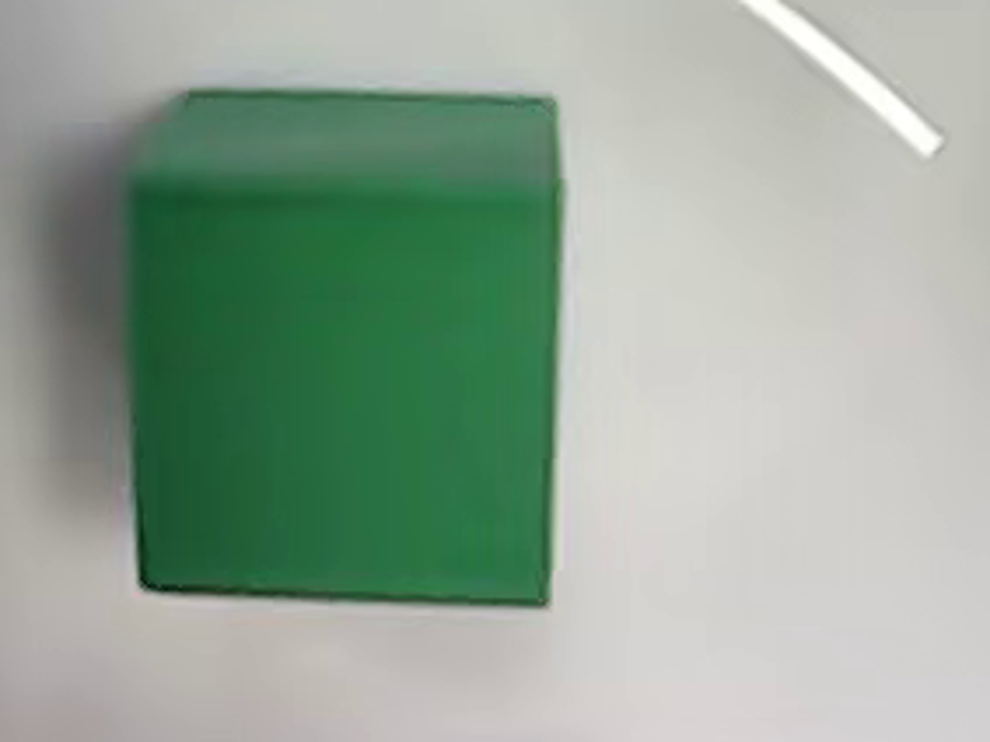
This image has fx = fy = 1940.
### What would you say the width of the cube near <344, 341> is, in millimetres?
About 20 millimetres.

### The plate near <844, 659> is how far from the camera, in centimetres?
About 11.2 centimetres.

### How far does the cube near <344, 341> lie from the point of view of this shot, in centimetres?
About 8.7 centimetres.

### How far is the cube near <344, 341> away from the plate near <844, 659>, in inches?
About 1.7 inches.

